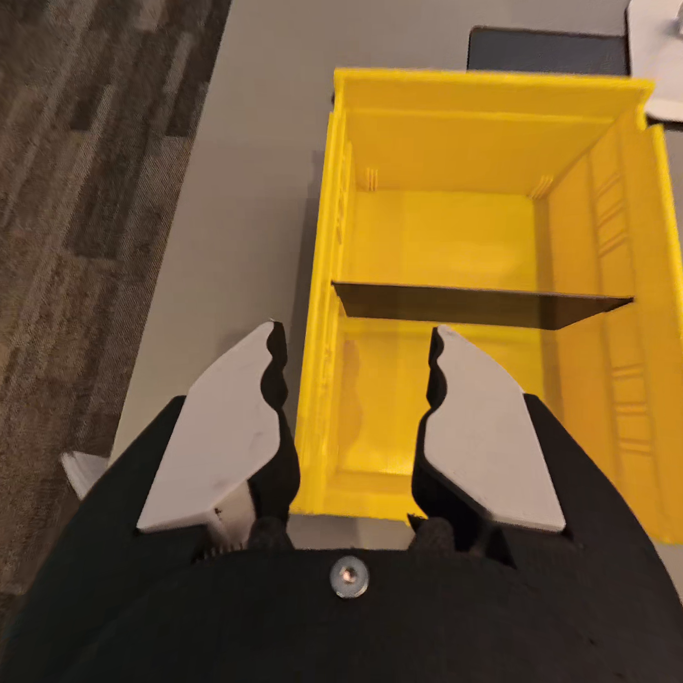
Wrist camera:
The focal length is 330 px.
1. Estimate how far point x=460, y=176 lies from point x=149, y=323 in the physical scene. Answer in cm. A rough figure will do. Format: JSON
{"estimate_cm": 31}
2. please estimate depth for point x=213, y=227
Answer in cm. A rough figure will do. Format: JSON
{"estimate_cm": 33}
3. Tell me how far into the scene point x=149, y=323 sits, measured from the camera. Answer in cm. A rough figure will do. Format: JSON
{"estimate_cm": 31}
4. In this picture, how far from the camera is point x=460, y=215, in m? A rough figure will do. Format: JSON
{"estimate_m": 0.31}
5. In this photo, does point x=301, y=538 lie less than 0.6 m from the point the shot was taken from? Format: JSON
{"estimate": true}
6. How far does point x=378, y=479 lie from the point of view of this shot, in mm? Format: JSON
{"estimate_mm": 244}
